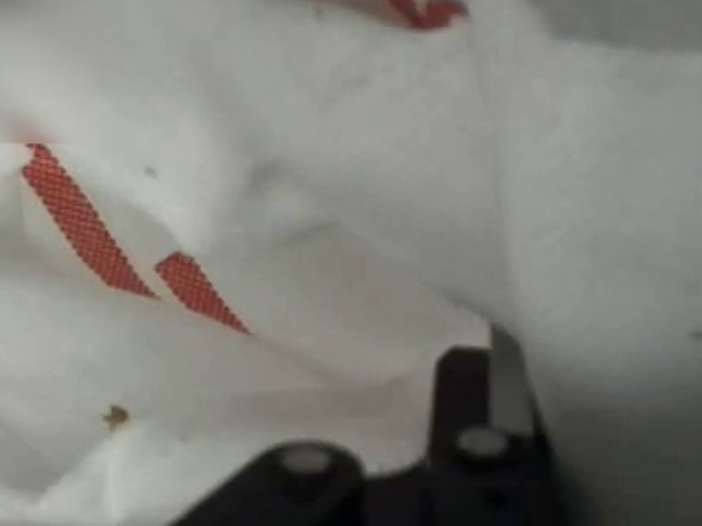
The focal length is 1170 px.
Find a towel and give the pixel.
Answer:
(236, 78)

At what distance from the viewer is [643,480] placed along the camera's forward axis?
0.455 ft

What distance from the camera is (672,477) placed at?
0.138 metres

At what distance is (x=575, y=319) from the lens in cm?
13.8

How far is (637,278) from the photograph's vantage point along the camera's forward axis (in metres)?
0.135
